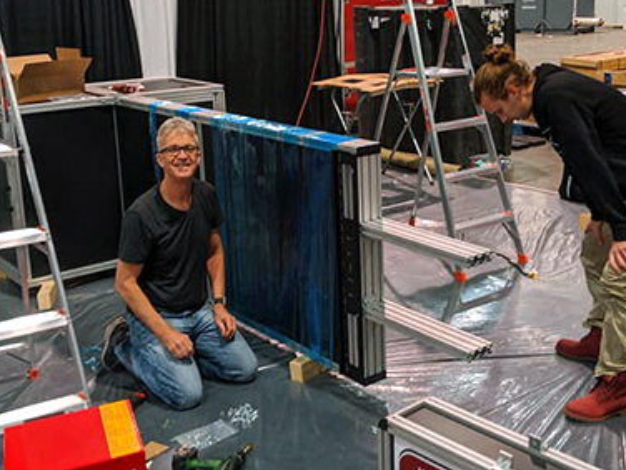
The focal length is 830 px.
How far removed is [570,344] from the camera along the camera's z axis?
3703mm

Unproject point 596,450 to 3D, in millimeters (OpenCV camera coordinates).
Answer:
(1025, 778, 2983)

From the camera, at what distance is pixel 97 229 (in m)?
4.88

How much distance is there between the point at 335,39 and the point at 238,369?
475 centimetres

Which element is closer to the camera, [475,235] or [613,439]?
[613,439]

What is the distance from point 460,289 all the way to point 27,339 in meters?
2.27

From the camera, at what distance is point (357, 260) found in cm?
317

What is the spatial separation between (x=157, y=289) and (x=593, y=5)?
11893 mm

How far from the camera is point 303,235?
3.41 metres

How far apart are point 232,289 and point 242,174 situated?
620 mm

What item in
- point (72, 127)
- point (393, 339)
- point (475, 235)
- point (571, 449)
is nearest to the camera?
point (571, 449)

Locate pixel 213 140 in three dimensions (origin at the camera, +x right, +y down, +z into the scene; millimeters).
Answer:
(-455, -435, 3841)

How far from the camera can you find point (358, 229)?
3.11 metres

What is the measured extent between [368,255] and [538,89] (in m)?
0.88

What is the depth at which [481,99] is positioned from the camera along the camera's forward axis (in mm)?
3039

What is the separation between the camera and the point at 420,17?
6603mm

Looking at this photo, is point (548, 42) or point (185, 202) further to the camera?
point (548, 42)

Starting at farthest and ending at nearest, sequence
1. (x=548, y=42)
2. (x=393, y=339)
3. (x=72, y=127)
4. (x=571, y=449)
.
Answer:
1. (x=548, y=42)
2. (x=72, y=127)
3. (x=393, y=339)
4. (x=571, y=449)

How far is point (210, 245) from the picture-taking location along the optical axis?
11.8 ft

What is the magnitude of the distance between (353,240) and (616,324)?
1049mm

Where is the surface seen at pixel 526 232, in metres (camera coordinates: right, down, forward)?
(1.44, -0.02, 5.53)

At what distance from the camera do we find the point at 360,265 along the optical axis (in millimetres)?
3165
